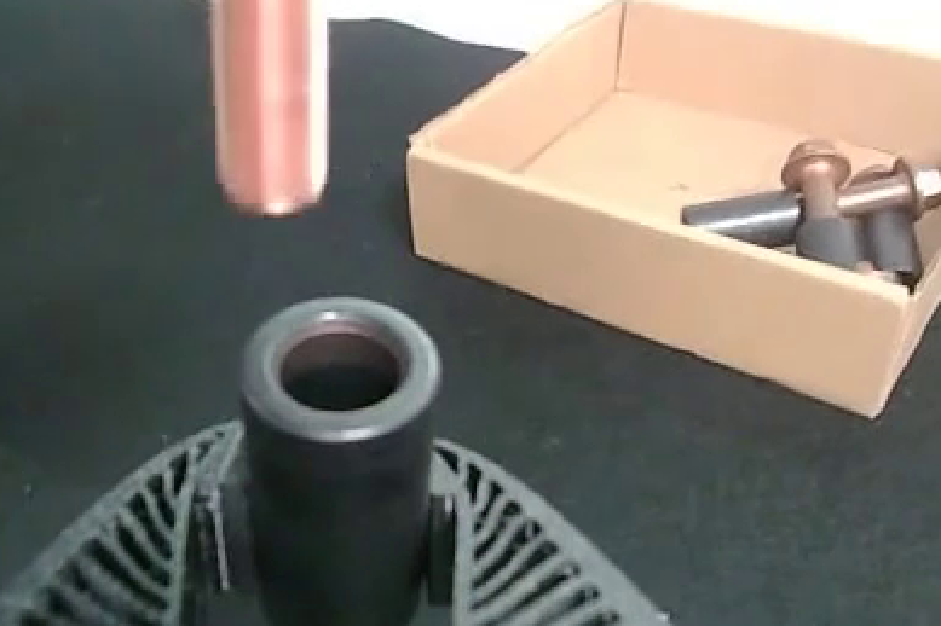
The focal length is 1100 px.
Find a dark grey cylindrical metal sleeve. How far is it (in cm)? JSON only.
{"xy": [335, 506], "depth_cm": 10.7}
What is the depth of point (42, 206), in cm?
41.9
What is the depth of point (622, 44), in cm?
44.7
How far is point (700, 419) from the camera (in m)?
0.29
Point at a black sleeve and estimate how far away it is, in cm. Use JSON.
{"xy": [335, 566], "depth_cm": 11.4}
